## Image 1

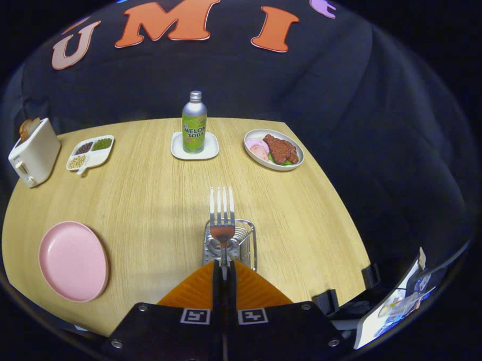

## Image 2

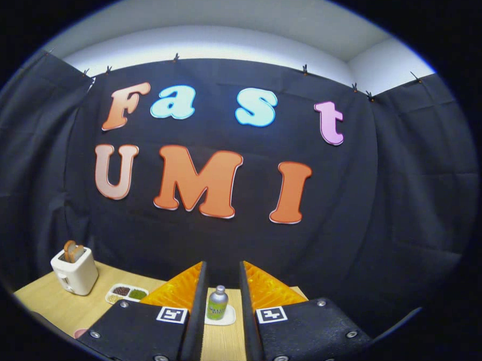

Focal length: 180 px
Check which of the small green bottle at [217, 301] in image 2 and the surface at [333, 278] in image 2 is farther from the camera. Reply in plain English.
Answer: In terms of distance to the camera, between the small green bottle at [217, 301] in image 2 and the surface at [333, 278] in image 2 the larger belongs to the surface at [333, 278] in image 2.
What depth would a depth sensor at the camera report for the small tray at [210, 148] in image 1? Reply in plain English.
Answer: Relative to the camera, the small tray at [210, 148] in image 1 sits at a depth of 51.2 centimeters.
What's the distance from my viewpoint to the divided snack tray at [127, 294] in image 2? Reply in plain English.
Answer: The depth of the divided snack tray at [127, 294] in image 2 is 41.4 centimeters.
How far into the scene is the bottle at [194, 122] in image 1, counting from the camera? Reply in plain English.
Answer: From the lens, the bottle at [194, 122] in image 1 is about 39.5 centimeters away.
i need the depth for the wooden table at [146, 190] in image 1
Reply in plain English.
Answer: The depth of the wooden table at [146, 190] in image 1 is 36.9 centimeters.
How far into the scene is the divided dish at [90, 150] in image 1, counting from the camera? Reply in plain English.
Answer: The divided dish at [90, 150] in image 1 is at a depth of 39.4 centimeters.
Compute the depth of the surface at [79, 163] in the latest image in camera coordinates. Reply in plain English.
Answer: Measured from the camera, the surface at [79, 163] in the latest image is 66.1 centimeters away.
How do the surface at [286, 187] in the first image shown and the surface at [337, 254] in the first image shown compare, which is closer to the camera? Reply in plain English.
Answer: Comparing the surface at [286, 187] in the first image shown with the surface at [337, 254] in the first image shown, the nearer to the camera is the surface at [337, 254] in the first image shown.
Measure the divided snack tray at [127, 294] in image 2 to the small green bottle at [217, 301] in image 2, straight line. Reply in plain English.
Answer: From the divided snack tray at [127, 294] in image 2 to the small green bottle at [217, 301] in image 2 it is 36.7 centimeters.
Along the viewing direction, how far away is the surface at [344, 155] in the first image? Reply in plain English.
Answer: The surface at [344, 155] in the first image appears at a camera distance of 73.5 centimeters.
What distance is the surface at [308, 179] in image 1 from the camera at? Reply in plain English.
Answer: The distance between the lens and the surface at [308, 179] in image 1 is 50.2 centimeters.
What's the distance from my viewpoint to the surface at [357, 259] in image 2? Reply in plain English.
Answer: From where the picture was taken, the surface at [357, 259] in image 2 is about 69.3 centimeters away.
